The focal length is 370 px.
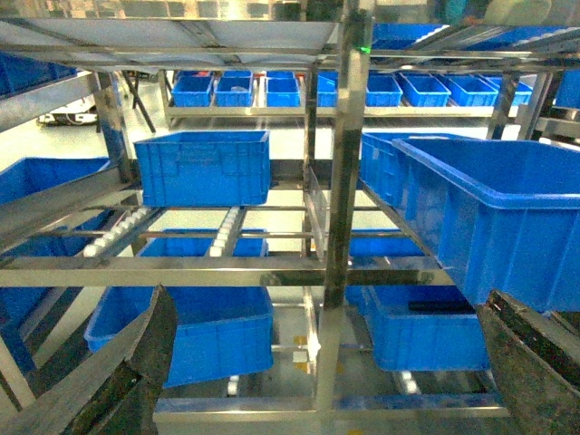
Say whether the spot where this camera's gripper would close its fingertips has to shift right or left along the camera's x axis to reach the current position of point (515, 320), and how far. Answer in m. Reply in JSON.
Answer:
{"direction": "right", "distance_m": 0.042}

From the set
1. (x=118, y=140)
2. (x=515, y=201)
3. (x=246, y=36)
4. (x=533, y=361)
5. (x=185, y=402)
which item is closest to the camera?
(x=533, y=361)

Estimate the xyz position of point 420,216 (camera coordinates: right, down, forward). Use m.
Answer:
(0.242, -0.019, 0.729)

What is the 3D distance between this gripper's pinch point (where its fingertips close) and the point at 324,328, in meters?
0.627

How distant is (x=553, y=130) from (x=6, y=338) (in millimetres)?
1529

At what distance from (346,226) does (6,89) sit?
836mm

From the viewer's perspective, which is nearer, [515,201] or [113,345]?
[113,345]

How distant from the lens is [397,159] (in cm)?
85.9

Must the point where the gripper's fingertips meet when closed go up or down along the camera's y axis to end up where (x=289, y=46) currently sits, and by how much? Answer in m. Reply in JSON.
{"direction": "up", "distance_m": 0.349}

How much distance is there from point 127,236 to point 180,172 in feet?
0.666

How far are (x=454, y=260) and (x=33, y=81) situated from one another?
3.499ft

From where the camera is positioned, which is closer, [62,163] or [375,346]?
[375,346]

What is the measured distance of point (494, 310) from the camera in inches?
3.67

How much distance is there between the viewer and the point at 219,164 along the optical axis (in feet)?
2.942

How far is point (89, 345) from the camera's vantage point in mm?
793

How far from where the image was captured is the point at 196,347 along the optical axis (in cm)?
85.3

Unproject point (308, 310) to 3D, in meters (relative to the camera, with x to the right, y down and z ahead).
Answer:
(0.031, 0.281, 1.214)

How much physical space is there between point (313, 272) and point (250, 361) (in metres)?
0.411

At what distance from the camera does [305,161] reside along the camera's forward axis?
1279mm

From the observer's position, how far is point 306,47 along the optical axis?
0.669m

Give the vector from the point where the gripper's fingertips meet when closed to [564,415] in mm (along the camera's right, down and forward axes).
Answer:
(41, 14, -31)

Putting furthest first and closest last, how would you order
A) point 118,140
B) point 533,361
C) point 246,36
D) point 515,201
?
point 118,140, point 246,36, point 515,201, point 533,361

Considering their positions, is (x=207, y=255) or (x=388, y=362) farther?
(x=388, y=362)

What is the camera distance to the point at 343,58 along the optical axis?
1.509 ft

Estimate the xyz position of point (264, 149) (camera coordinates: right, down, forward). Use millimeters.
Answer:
(-89, -192, 927)

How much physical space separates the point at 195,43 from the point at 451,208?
1.691 feet

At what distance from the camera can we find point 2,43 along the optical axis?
67.2 cm
